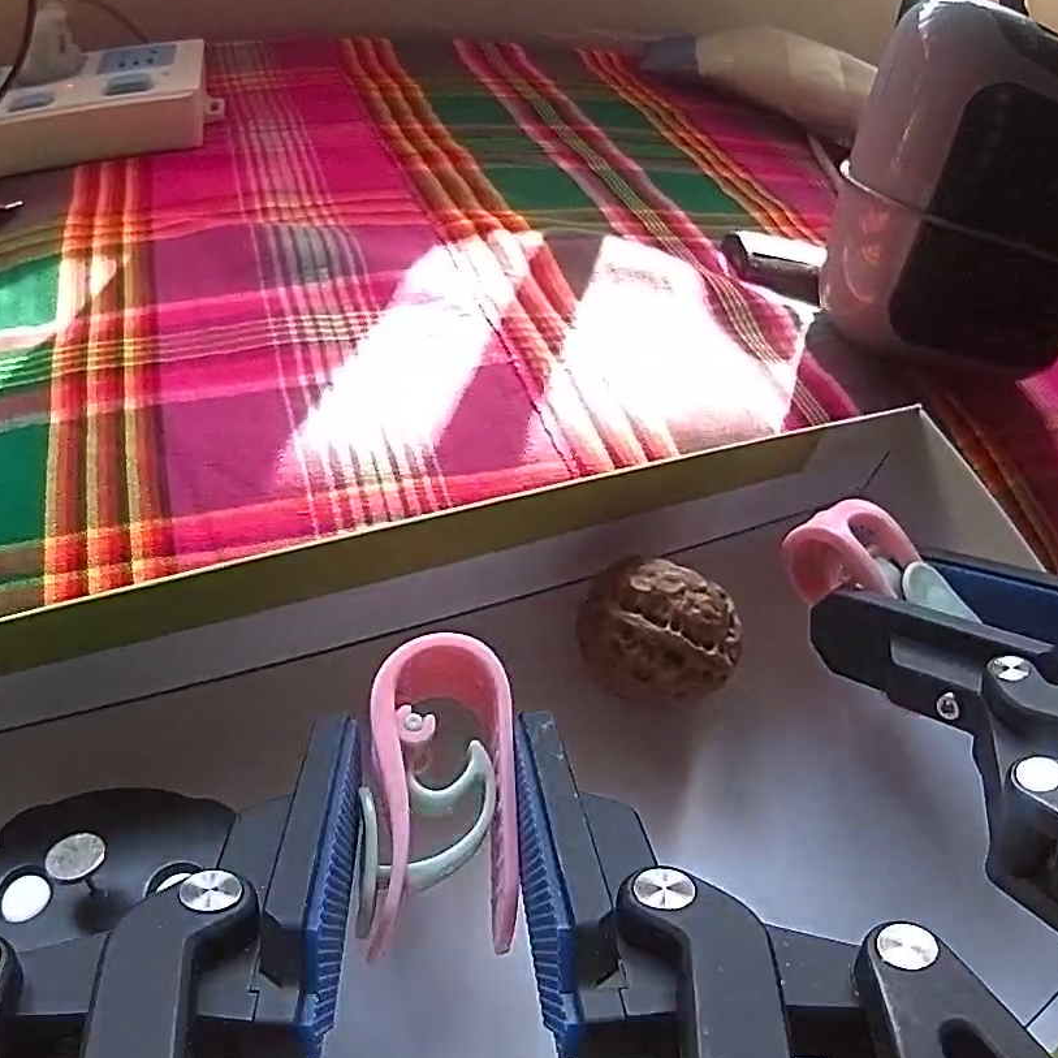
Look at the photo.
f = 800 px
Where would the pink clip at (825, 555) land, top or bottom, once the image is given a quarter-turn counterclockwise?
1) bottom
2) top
2
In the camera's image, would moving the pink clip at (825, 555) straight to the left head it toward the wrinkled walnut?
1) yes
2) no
1
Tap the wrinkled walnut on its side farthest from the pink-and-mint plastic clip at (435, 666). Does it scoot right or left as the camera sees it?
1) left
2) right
1
